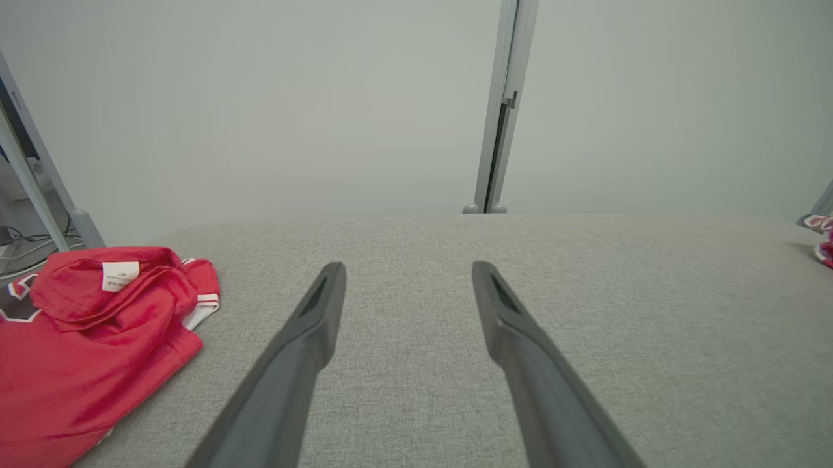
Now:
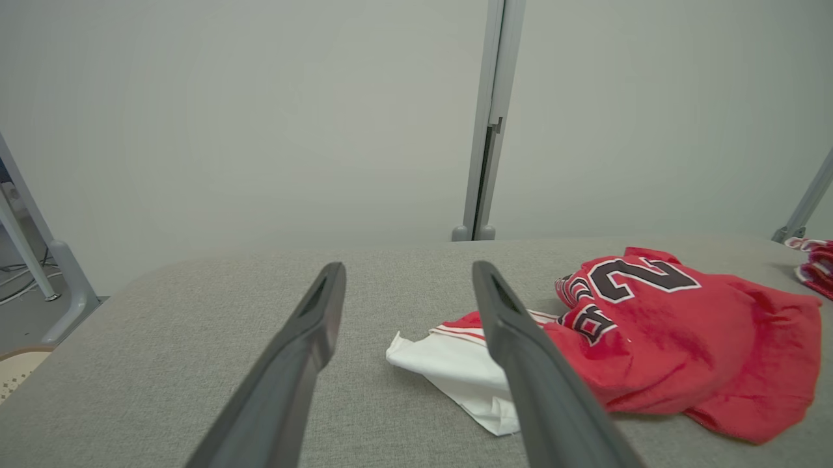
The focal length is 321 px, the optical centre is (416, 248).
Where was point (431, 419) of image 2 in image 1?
[431, 367]
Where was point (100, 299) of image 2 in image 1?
hidden
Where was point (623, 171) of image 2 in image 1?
[641, 150]
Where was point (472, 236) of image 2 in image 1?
[484, 210]
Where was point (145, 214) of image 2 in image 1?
[162, 184]
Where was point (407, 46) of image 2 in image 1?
[422, 15]
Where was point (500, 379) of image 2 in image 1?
hidden
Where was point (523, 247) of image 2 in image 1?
[533, 219]
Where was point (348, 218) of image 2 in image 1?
[359, 193]
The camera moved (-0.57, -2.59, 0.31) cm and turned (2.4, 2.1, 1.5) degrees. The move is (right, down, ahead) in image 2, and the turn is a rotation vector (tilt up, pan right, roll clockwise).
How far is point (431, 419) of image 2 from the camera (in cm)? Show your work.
Match in image 1: (431, 367)
Lens distortion: small
Without the rotation = (431, 367) rotated by (-2.4, -2.1, -1.5) degrees = (423, 382)
Parallax in y = 382 - 419 = -37 px
Pixels from centre = 382 - 248 = 134 px
Depth = (focal length * move down - pixels from centre * move ahead) / parallax = (321 * (-2.59) - 134 * 0.31) / (-37) = (-831.39 - 41.54) / (-37) = -872.93 / (-37) = 23.6 cm
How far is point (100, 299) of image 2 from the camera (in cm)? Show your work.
Match in image 1: hidden, so can't triangulate
Estimated depth: about 82.1 cm
